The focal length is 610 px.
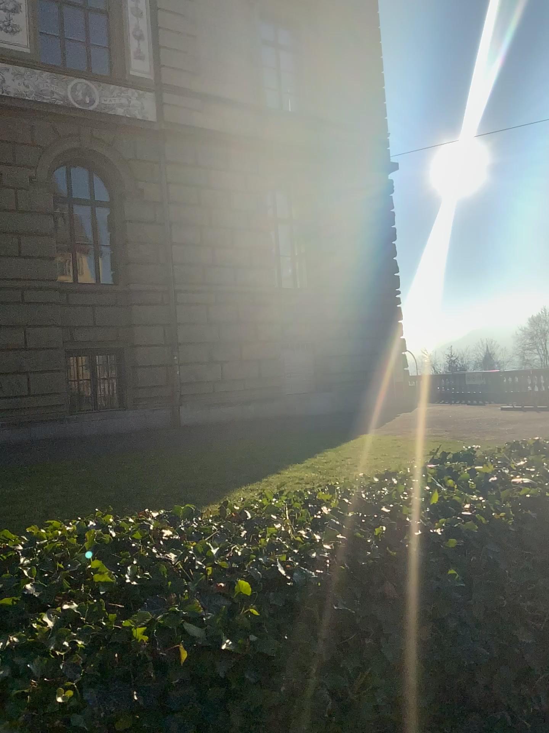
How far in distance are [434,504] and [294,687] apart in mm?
838

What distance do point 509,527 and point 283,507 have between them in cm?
68

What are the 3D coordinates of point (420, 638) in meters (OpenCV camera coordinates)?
(0.35, 0.66, 1.44)

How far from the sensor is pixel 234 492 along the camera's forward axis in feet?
6.98

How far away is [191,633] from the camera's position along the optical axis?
123 centimetres

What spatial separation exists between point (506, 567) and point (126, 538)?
1.05 metres

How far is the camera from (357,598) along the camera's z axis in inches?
58.1

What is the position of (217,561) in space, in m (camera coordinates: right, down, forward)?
(-0.14, 0.50, 1.49)

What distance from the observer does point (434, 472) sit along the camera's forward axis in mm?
2287

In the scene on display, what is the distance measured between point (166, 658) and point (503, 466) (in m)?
1.58

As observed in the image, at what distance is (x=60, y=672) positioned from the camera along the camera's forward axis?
1080mm

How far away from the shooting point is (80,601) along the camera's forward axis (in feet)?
4.28

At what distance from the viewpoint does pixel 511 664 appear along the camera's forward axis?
1.53m

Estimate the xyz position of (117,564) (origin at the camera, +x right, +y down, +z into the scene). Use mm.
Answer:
(-375, 493, 1455)

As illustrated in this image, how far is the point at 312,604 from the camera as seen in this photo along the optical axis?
55.0 inches

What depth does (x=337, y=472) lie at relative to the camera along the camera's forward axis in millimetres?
2465
